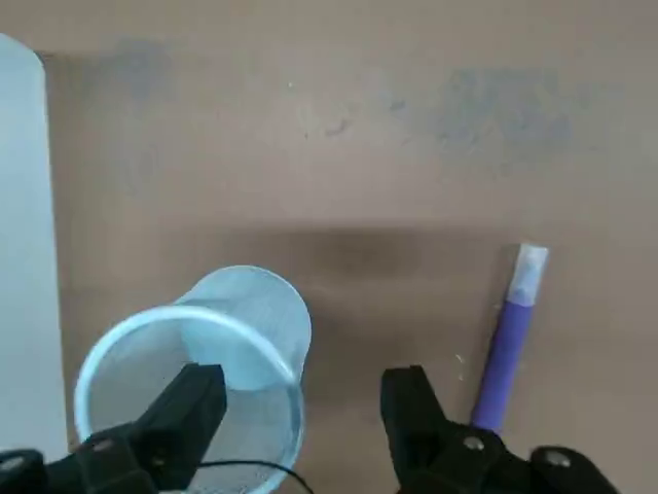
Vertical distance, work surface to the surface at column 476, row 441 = 15 cm
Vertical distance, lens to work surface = 24 cm
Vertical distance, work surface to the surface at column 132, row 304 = 0 cm
